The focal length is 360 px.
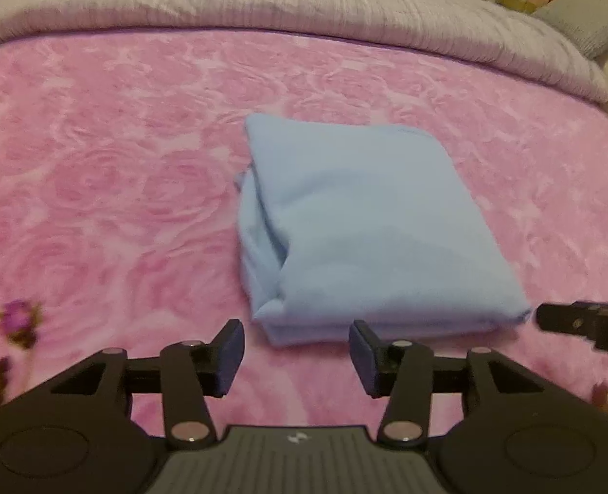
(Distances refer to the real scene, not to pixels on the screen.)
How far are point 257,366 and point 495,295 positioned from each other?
17.8cm

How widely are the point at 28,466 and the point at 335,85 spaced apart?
60.3 centimetres

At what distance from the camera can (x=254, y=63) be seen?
57.0 cm

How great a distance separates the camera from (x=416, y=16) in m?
0.727

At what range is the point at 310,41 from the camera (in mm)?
692

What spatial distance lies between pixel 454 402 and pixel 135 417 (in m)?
0.205

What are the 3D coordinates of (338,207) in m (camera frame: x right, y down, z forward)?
(0.026, -0.030, 0.271)

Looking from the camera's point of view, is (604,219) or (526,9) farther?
(526,9)

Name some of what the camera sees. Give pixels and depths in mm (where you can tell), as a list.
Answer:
- pink rose-patterned bed cover [110, 202]: 305 mm
- light blue garment [371, 230]: 256 mm
- grey pillow [596, 21]

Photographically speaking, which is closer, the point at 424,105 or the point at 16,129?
the point at 16,129

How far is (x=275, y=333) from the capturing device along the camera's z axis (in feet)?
0.734

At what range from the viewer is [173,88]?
1.576ft

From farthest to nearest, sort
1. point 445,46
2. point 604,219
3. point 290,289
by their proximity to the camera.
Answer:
point 445,46
point 604,219
point 290,289

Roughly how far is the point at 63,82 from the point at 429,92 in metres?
0.661

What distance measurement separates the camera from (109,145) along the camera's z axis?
36.6 cm

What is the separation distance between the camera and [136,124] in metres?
0.401

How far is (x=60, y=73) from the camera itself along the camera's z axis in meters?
0.491

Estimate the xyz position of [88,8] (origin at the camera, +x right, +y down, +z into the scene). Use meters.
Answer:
(-0.490, -0.545, 0.580)
